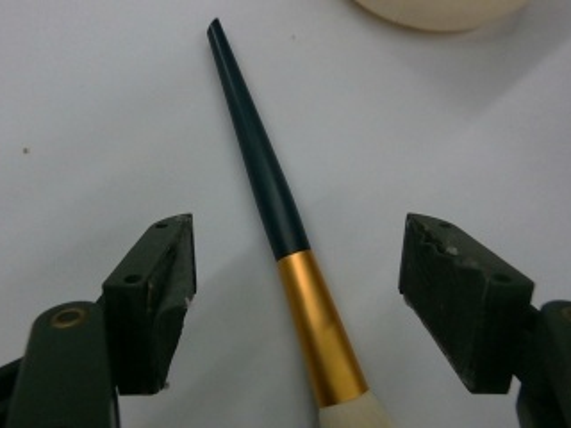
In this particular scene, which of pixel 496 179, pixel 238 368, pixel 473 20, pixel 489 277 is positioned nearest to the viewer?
pixel 489 277

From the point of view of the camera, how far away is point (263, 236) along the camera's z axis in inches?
5.42

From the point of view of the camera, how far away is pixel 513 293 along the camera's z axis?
0.07 meters

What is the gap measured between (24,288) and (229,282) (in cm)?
7.0

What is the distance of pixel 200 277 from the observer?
132 millimetres

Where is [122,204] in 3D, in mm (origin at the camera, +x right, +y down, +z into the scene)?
(-59, -4, 138)

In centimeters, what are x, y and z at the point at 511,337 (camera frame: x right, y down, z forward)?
(4.0, 2.2, 7.1)

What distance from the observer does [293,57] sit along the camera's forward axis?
6.38 inches

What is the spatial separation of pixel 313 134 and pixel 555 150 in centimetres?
9.5

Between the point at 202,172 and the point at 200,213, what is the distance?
16 millimetres

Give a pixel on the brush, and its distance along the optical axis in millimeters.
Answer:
[266,179], 137 millimeters

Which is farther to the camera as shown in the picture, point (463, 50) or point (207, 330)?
point (463, 50)

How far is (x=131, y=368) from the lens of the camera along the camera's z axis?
0.07 metres

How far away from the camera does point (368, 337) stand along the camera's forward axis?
129 mm

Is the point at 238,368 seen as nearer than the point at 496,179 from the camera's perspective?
Yes

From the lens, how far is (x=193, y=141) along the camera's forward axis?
148 millimetres

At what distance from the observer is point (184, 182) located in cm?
14.2
